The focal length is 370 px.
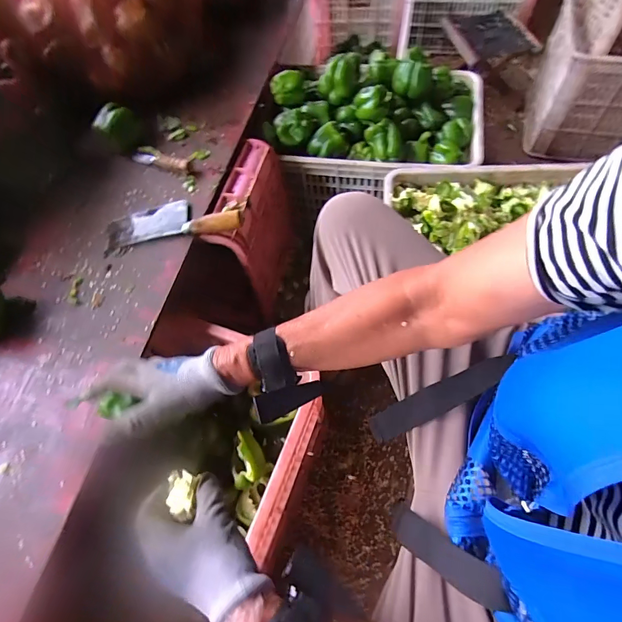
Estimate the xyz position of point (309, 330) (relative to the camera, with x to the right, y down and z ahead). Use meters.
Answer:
(-0.001, 0.018, 0.353)

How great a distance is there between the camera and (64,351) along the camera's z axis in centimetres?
56.5

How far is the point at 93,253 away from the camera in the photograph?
654mm

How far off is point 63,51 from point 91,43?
56 mm

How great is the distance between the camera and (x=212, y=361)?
0.357 m

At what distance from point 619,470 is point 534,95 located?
144.7cm

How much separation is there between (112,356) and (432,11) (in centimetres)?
162.5

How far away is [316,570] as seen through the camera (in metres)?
0.679

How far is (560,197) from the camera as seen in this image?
22.9 centimetres

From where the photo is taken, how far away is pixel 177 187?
71.4 centimetres

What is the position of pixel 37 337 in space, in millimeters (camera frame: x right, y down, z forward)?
(-433, 42, 585)

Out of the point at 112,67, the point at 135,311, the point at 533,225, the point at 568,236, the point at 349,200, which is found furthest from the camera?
the point at 112,67

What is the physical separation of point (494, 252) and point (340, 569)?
0.669 m

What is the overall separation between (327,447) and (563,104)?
43.30 inches

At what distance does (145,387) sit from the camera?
1.194 ft

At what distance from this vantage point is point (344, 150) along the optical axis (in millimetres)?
845

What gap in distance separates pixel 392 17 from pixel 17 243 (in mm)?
1388

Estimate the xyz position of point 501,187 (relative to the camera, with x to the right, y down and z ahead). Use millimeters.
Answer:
(391, -252, 758)

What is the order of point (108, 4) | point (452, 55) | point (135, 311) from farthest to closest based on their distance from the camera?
point (452, 55)
point (108, 4)
point (135, 311)

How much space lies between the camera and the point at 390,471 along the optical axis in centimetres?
75.7

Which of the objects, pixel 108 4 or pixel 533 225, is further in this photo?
pixel 108 4

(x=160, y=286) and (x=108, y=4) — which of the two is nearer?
(x=160, y=286)
